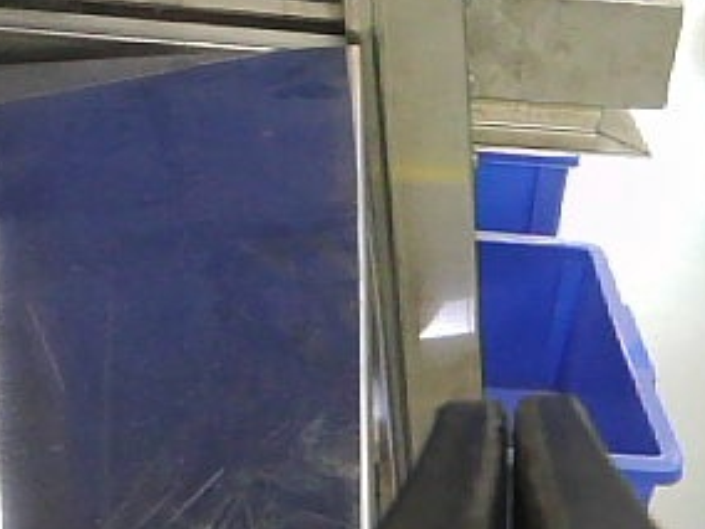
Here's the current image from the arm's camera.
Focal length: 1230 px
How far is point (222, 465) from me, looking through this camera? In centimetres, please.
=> 36.4 centimetres
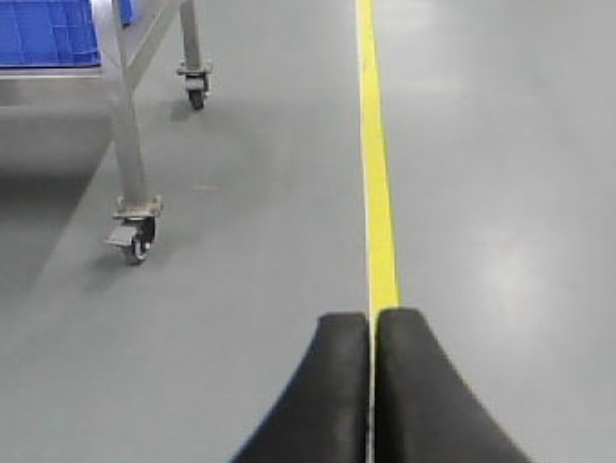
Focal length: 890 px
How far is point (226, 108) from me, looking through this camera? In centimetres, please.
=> 241.0 centimetres
